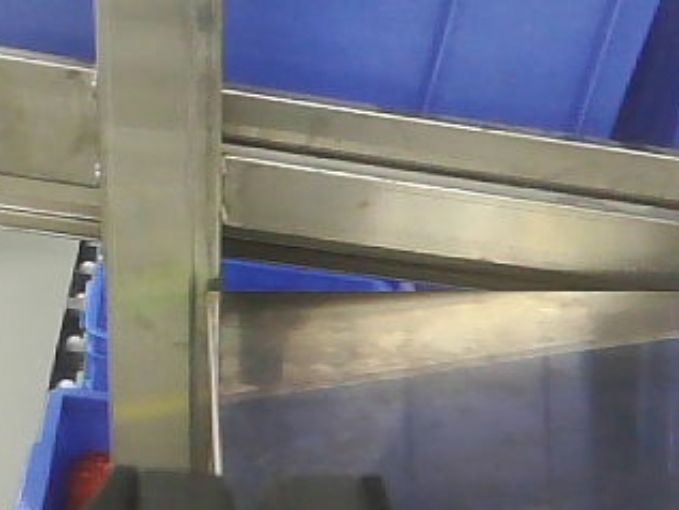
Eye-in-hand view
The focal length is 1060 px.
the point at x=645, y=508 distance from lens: 386 millimetres.
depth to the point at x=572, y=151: 643 millimetres.
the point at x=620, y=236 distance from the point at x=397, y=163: 132 millimetres.
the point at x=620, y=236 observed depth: 628 millimetres.
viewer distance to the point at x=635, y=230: 629 millimetres.
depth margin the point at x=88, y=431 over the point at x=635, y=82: 299 millimetres.
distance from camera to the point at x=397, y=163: 621 millimetres.
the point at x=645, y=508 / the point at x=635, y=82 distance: 408 millimetres.
